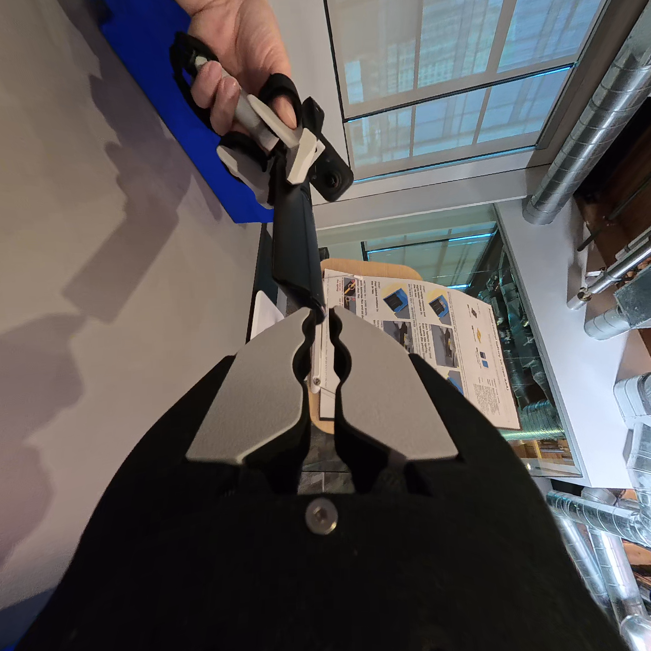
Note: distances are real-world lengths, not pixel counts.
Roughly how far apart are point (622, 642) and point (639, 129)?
411.1 cm

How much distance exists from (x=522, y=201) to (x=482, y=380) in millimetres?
3614

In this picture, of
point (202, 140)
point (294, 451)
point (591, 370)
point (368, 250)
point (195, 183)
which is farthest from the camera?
point (368, 250)

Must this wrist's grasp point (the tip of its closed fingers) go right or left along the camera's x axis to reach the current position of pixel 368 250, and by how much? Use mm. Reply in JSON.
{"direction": "right", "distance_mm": 730}

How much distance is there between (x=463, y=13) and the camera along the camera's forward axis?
2103 millimetres

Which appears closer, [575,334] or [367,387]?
[367,387]

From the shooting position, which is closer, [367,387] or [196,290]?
[367,387]

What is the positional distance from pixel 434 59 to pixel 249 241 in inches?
117.88

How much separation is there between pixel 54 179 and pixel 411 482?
0.329 meters

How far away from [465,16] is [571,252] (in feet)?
7.532

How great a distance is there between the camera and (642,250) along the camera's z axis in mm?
1849

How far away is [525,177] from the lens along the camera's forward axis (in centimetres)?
313.2

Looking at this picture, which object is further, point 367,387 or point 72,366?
point 72,366

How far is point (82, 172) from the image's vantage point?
0.804 ft

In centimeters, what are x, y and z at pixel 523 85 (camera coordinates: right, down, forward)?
(183.2, -221.8, 252.5)

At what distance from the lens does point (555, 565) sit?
4.7 cm

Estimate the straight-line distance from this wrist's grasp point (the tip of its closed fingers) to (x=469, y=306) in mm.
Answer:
561

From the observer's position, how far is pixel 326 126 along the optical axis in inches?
108.57

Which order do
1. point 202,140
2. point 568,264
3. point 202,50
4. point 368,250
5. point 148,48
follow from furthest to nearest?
point 368,250, point 568,264, point 202,140, point 148,48, point 202,50

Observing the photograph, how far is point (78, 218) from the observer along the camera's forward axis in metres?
0.239

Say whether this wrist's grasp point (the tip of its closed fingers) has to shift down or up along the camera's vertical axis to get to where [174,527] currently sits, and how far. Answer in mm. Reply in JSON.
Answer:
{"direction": "down", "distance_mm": 43}

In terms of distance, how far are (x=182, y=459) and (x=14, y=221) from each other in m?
0.256

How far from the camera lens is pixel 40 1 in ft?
0.737

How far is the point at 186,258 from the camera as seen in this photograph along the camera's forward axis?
369 millimetres

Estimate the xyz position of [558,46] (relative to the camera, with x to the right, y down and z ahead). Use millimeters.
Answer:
(1940, -2324, 2276)

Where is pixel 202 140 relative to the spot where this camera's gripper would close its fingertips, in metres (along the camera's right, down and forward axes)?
(-0.161, -0.239, 0.217)

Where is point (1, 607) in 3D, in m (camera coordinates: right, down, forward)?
(-0.208, 0.181, 0.176)
